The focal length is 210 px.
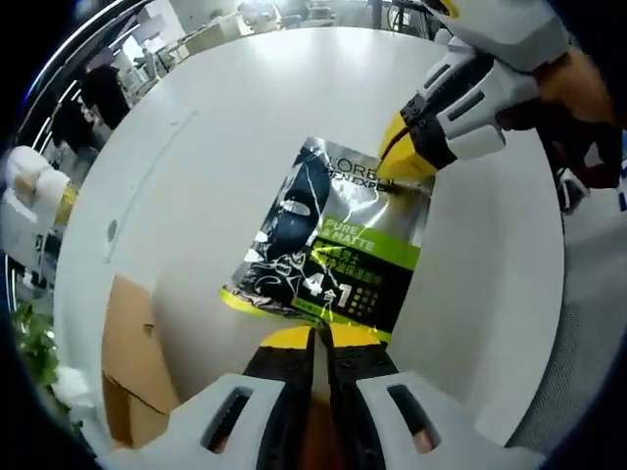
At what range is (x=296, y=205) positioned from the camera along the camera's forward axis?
0.164m

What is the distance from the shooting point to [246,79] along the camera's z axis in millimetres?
270

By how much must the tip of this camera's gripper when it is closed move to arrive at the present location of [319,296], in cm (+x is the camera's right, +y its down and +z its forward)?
(0.2, -0.7, 1.5)

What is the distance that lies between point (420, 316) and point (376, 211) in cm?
8.6

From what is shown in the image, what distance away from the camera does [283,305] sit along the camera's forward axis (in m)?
0.139

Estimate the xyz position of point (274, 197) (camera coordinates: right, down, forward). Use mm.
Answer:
(-39, -31, 173)

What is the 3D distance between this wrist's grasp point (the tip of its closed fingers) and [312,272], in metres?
0.031

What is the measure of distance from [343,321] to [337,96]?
242 millimetres

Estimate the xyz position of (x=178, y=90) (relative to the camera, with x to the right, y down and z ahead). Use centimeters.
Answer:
(-36.1, -36.3, 33.6)

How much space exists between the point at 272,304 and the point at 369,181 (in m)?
0.122

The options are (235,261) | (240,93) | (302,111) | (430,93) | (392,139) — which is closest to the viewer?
(430,93)

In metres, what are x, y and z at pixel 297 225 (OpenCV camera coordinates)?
(-0.018, -0.006, 0.158)

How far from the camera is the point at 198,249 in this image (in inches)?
6.55

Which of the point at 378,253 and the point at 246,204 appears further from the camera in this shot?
the point at 246,204

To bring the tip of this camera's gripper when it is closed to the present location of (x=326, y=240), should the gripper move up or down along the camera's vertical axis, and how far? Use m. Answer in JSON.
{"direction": "up", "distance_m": 0.045}

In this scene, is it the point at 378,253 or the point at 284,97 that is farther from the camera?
the point at 284,97

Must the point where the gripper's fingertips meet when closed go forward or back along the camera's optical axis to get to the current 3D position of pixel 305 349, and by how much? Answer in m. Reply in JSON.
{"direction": "back", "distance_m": 0.044}

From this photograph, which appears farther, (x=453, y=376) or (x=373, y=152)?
(x=373, y=152)

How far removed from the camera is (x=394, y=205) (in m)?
0.156

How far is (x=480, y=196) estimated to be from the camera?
148 mm

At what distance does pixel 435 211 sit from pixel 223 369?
0.215 m

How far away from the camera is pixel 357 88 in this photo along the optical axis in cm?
21.7

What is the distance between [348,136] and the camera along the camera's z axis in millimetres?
187

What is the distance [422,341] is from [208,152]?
28.6 cm

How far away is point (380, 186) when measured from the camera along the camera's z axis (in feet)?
0.532

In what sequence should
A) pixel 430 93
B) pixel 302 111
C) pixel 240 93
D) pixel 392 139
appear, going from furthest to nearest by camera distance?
pixel 240 93 → pixel 302 111 → pixel 392 139 → pixel 430 93

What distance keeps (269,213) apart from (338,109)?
0.144 m
